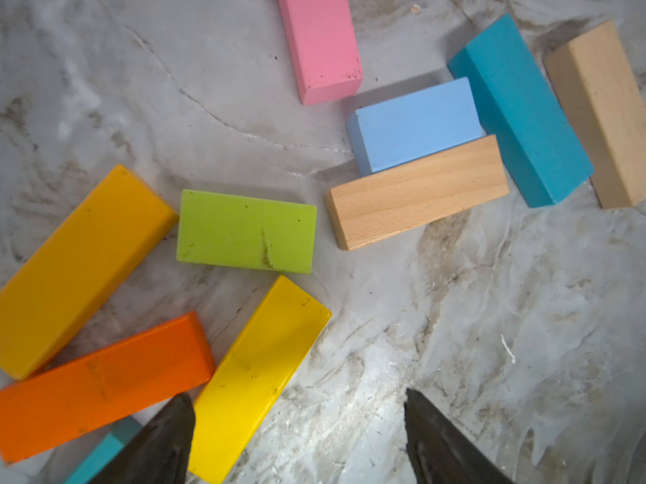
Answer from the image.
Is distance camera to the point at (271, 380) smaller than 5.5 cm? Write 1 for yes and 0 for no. 0
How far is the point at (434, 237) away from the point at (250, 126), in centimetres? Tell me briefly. Around 11.3 cm, point to point.
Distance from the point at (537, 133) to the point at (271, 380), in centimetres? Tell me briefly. 17.8 cm or so.
